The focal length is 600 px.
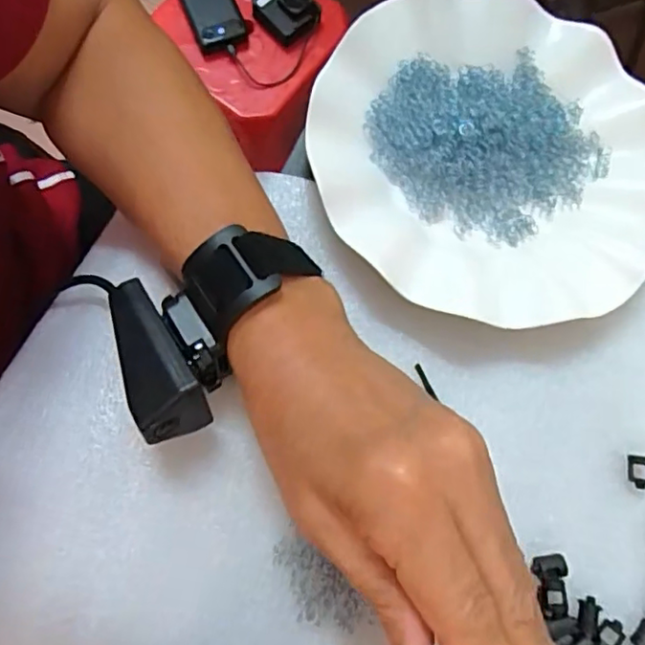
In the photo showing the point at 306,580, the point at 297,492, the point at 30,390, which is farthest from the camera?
the point at 30,390

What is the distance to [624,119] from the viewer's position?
12.71 inches

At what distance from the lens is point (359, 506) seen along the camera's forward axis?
0.638 ft

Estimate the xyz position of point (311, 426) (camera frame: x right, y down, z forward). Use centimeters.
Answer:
(-0.4, 3.4, 21.0)

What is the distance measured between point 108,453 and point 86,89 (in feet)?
0.580

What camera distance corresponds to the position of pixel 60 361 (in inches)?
12.44

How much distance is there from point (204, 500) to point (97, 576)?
5.6cm

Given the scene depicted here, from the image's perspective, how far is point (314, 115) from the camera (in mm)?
294

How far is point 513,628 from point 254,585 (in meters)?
0.125

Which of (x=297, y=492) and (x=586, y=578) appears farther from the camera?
(x=586, y=578)

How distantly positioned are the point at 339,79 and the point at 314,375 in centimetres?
16.6

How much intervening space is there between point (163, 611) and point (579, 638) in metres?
0.182

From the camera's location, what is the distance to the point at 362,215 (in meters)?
0.295

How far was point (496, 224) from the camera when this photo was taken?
1.022 ft

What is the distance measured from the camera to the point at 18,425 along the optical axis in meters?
0.304

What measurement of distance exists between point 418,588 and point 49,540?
179mm

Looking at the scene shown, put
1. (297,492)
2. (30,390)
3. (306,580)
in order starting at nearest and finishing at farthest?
(297,492), (306,580), (30,390)

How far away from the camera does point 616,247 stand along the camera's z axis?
1.004ft

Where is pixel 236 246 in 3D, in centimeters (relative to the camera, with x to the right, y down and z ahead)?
(-3.5, -3.2, 24.5)

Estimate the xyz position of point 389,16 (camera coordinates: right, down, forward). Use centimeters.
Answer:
(3.7, -16.7, 31.4)

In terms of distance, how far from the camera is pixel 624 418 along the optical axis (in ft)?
1.024

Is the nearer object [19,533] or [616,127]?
[19,533]

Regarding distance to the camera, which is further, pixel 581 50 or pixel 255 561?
pixel 581 50
